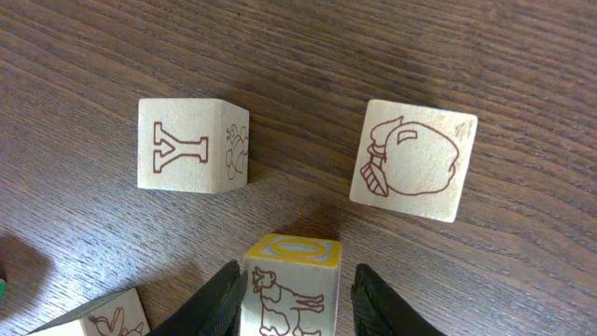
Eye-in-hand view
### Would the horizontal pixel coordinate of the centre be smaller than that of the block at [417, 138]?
yes

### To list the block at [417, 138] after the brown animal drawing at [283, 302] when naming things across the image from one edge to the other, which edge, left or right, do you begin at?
left

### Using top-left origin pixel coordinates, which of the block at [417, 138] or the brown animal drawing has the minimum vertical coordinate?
the block

